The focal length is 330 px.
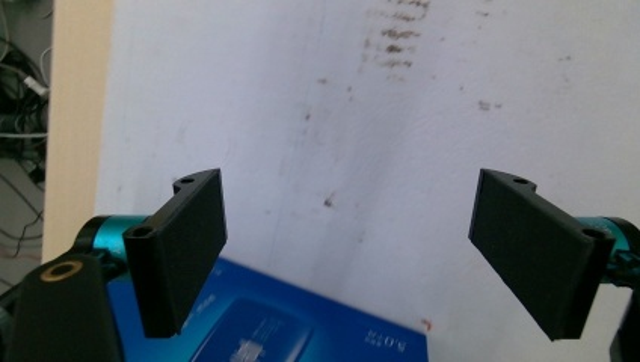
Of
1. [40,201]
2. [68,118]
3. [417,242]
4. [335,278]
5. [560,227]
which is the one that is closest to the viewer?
[560,227]

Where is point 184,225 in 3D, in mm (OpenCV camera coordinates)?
(-33, 11, 80)

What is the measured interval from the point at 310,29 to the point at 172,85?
0.139 m

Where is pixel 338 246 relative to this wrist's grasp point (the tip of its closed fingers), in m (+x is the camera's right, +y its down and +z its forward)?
(0.007, 0.051, 0.178)

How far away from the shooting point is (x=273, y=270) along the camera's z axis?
1.021ft

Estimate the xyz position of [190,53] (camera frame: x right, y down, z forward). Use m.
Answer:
(-0.116, -0.115, 0.294)

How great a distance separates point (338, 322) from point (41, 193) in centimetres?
142.9

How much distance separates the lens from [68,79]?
351mm

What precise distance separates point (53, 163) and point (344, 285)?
36.0 centimetres

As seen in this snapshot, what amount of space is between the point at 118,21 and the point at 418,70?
0.916 ft

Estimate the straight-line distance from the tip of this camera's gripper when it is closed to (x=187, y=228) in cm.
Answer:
5.3

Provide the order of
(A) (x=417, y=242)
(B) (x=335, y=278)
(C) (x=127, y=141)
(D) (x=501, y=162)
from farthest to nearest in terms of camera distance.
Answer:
1. (C) (x=127, y=141)
2. (B) (x=335, y=278)
3. (A) (x=417, y=242)
4. (D) (x=501, y=162)

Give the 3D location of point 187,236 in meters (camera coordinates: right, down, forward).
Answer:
(-0.033, 0.014, 0.082)

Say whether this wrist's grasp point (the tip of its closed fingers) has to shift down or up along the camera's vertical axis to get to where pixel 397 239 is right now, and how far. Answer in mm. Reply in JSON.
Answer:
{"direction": "down", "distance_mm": 42}

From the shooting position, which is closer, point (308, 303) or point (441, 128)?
point (441, 128)

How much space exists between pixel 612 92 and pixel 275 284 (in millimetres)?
298

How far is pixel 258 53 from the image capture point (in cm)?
27.8

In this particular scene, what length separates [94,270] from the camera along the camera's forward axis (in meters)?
0.063

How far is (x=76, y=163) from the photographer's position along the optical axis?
367mm

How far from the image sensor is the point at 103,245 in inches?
3.04

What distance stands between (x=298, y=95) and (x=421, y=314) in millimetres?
217

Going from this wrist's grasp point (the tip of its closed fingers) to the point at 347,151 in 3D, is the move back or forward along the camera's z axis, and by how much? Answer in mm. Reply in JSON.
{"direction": "forward", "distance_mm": 161}

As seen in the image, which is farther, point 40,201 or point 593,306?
point 40,201

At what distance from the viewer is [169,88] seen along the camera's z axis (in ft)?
0.999

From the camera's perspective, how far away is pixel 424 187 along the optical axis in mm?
265

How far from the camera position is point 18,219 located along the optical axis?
4.164 feet

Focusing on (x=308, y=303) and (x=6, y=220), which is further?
(x=6, y=220)
